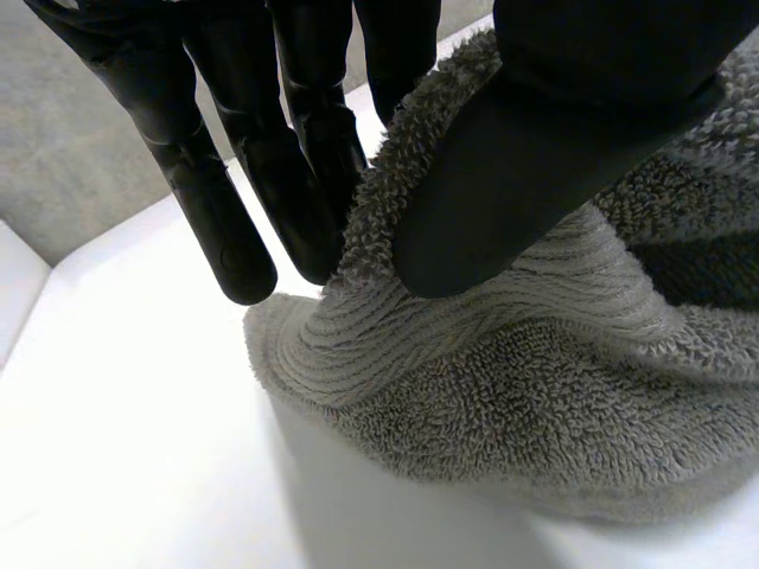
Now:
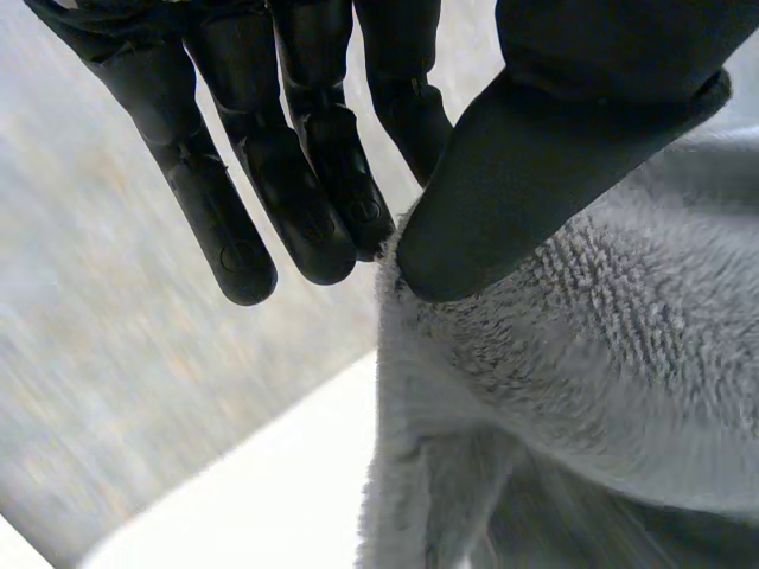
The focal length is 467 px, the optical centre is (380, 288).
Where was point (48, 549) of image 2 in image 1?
[33, 243]
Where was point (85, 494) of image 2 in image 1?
[59, 201]
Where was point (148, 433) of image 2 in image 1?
[111, 152]
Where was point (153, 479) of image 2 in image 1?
[119, 197]
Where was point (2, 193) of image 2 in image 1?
out of view
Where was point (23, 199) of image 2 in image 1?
out of view
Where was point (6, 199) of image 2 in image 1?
out of view
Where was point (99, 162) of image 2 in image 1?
out of view
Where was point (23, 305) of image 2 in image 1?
out of view
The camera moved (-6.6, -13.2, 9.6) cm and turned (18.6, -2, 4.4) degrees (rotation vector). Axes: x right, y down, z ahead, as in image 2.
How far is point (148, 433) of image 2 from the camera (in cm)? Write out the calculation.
In image 1: (111, 152)
Lens distortion: small
Corrected for the turn = (111, 152) rotated by (-18.6, 2, -4.4) degrees = (137, 327)
Disparity in y = 327 − 433 = -106 px
Pixels from centre = 327 − 288 = 39 px
Depth = (focal length × move down − pixels from centre × move ahead) / disparity = (467 × (-13.2) − 39 × 9.6) / (-106) = (-6164.4 − 374.4) / (-106) = -6538.8 / (-106) = 61.7 cm
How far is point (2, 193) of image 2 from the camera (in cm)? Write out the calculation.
In image 1: out of view, so can't triangulate
Depth ≈ 52.1 cm
